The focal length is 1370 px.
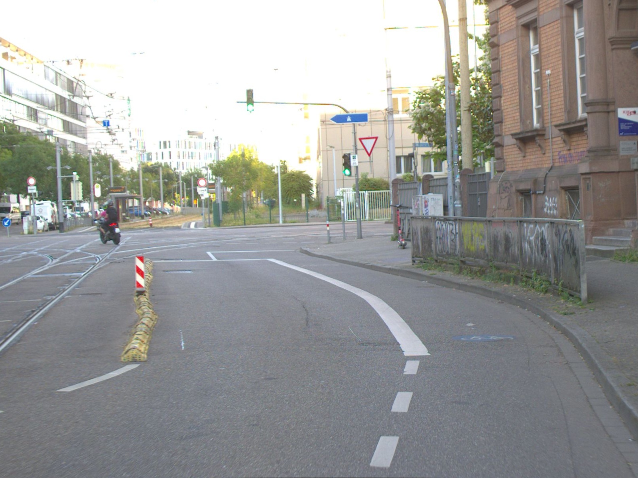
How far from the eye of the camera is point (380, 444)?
8923 millimetres

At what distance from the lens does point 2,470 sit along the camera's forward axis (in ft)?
26.5

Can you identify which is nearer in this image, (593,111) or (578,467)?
(578,467)

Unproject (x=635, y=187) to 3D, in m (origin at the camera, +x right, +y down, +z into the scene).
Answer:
(5.73, -0.92, 24.71)

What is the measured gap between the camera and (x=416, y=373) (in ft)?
40.4

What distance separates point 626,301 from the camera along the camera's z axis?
1751 cm

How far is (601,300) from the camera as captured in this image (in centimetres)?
1767

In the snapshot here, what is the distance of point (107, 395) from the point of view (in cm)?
1121

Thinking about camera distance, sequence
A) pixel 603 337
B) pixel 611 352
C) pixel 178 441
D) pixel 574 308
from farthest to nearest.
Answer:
pixel 574 308 → pixel 603 337 → pixel 611 352 → pixel 178 441

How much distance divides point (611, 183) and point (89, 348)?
41.5ft

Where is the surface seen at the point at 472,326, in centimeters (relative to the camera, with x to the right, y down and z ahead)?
(187, 106, 1663)

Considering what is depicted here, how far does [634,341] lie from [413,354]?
2.18 meters

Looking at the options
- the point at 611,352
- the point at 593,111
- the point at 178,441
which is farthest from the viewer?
the point at 593,111

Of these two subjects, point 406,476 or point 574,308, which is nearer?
point 406,476

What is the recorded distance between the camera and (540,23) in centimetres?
2962

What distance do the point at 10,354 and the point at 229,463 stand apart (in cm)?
704

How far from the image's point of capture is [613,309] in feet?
54.8

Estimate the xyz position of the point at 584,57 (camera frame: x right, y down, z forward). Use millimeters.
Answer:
(5316, -3620, 27293)

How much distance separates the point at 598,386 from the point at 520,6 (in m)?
20.2

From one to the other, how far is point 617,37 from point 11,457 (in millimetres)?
18510

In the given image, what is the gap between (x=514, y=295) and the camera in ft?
66.6

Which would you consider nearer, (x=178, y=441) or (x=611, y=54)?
(x=178, y=441)

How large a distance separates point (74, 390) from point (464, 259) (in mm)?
14622
